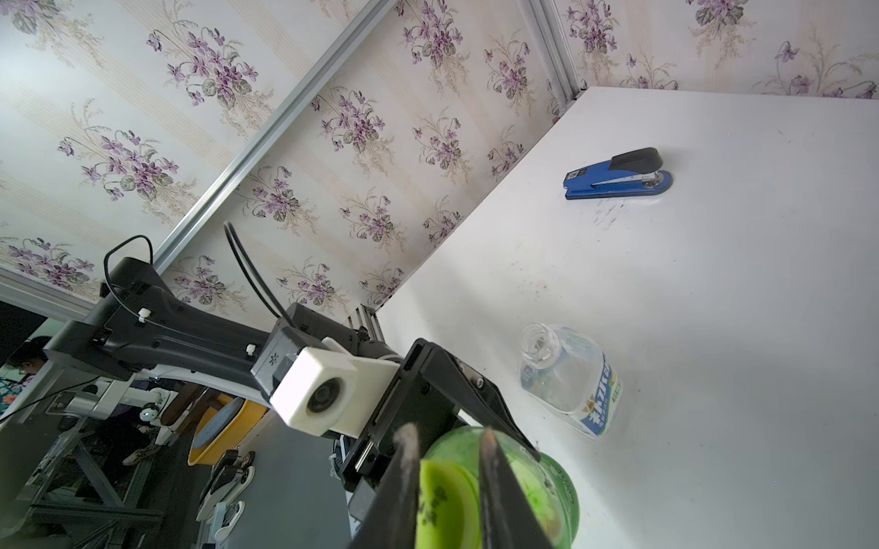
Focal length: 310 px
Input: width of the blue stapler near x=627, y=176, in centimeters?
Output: 5.8 cm
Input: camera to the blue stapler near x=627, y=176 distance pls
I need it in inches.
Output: Somewhere near 18.3 in.
